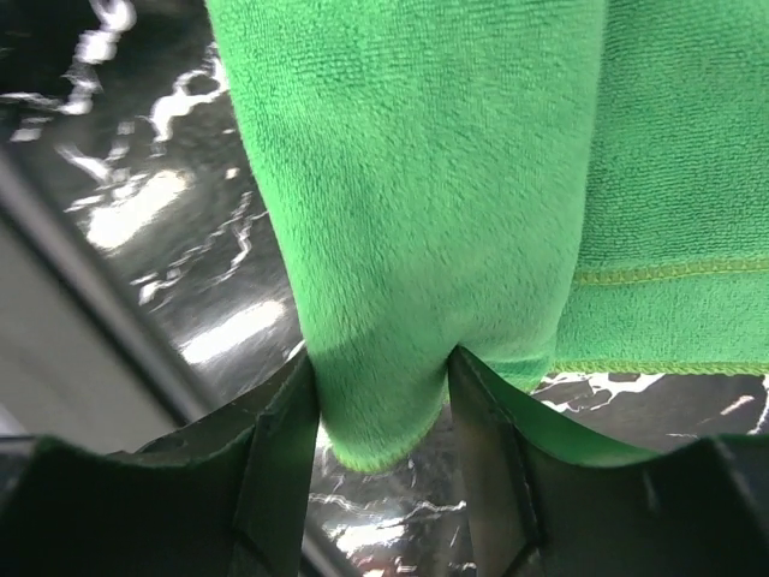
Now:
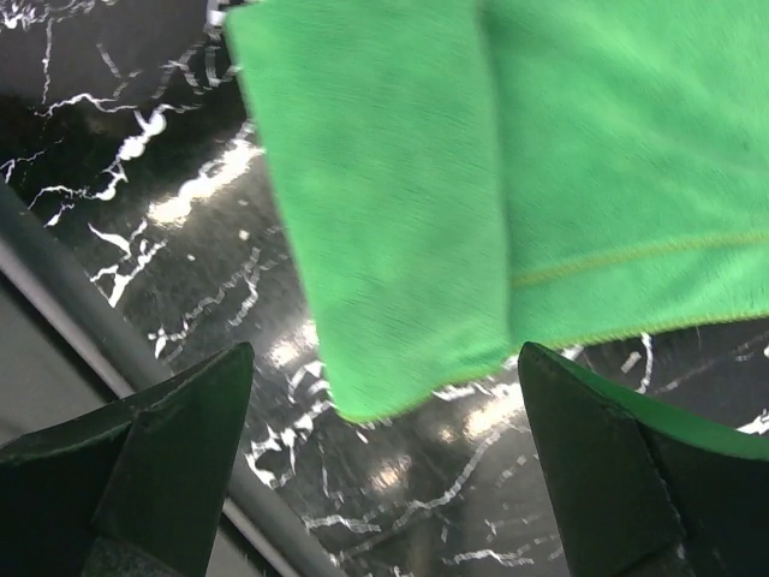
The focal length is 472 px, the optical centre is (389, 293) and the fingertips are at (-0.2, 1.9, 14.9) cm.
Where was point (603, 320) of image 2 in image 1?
[708, 346]
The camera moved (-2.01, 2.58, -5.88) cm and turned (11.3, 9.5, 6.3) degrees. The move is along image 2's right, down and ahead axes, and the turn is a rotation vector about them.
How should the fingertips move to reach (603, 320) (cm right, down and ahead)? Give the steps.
Match in image 1: (708, 346)
Lens distortion: small
With the camera's turn undone = (708, 346) rotated by (-11.3, -9.5, -6.3) degrees = (621, 404)
Disparity in y = 404 - 320 = 84 px
Pixels from centre = 404 - 293 = 111 px
Depth = (focal length * move down - pixels from centre * move ahead) / disparity = (472 * 2.58 - 111 * (-5.88)) / 84 = (1217.76 - (-652.68)) / 84 = 1870.44 / 84 = 22.3 cm
Right of the camera = (x - centre x) * depth / focal length = (603 - 389) * 22.3 / 472 = 10.1 cm
Down from the camera = (y - centre y) * depth / focal length = (320 - 293) * 22.3 / 472 = 1.3 cm
Offset = (right, down, depth) - fingertips = (10.1, 1.3, 22.3) - (-0.2, 1.9, 14.9) = (10.3, -0.6, 7.4) cm
Between the fingers? no
